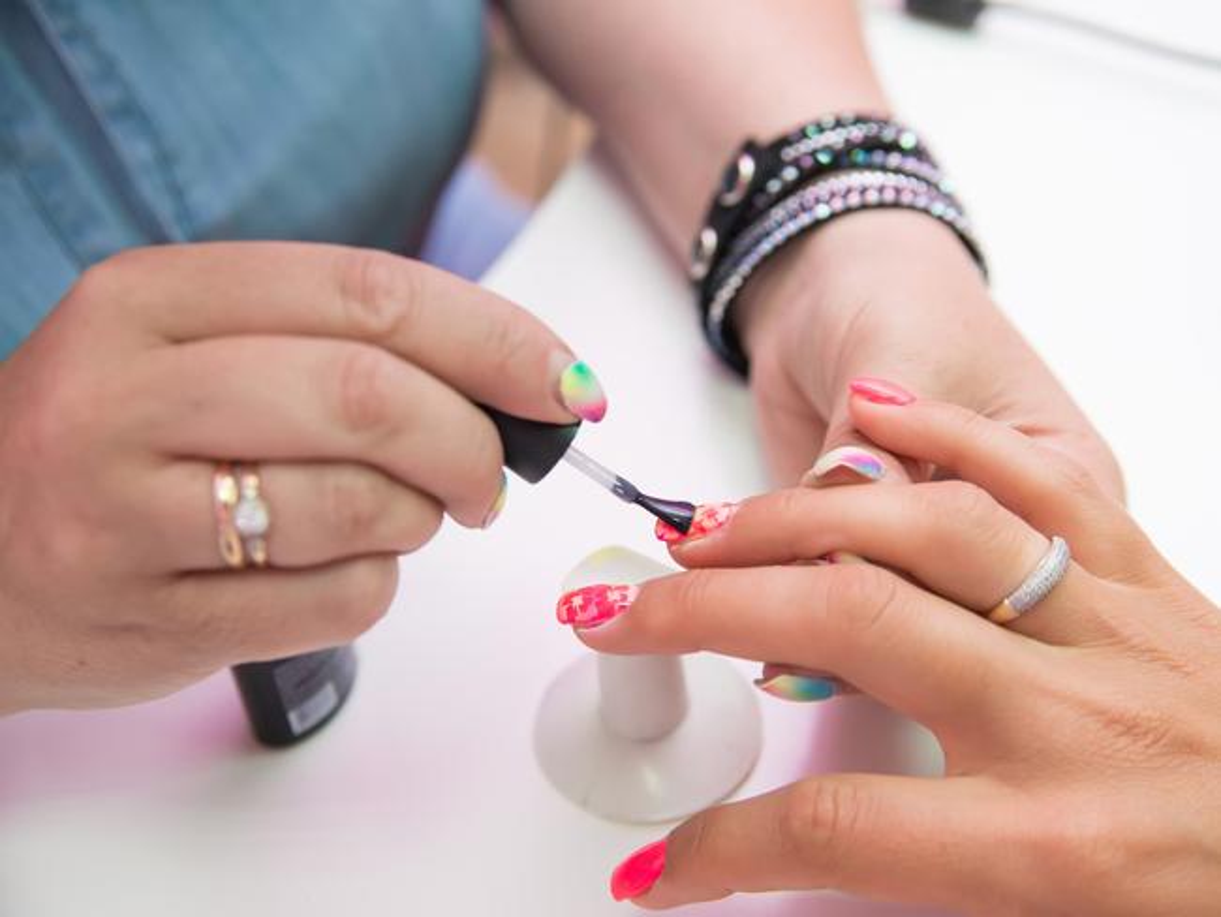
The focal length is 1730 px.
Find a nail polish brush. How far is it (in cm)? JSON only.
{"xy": [556, 448], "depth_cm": 32.5}
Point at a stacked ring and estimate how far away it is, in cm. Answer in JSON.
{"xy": [241, 515], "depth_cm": 30.3}
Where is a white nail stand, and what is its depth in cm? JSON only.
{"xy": [645, 720], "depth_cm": 36.7}
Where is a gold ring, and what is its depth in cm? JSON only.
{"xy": [226, 517], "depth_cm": 30.2}
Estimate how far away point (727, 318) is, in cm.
44.3
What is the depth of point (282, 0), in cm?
46.5
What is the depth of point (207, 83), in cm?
44.5
